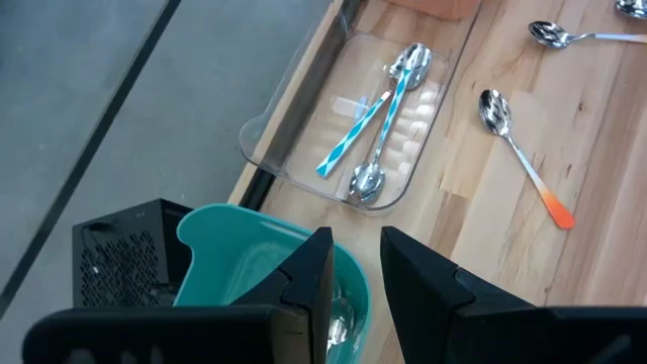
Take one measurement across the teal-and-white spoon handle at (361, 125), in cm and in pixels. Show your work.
True size ≈ 13.6 cm
Opposite edges: (320, 174), (390, 93)
Size in pixels = √((390 - 320)² + (174 - 93)²) = 107 px
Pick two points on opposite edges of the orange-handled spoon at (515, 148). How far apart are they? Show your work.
True size ≈ 16.8 cm
Opposite edges: (483, 91), (562, 228)
Size in pixels = √((562 - 483)² + (228 - 91)²) = 158 px
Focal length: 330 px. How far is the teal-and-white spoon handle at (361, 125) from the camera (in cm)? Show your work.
Depth = focal length × true size / size in pixels = 330 × 13.6 / 107 = 41.9 cm
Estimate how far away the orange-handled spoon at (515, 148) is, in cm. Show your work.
Depth = focal length × true size / size in pixels = 330 × 16.8 / 158 = 35.1 cm
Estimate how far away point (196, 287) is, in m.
0.334
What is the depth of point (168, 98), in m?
1.512
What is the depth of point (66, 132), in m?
1.581
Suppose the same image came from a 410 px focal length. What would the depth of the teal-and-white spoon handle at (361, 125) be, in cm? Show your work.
Depth = focal length × true size / size in pixels = 410 × 13.6 / 107 = 52.1 cm
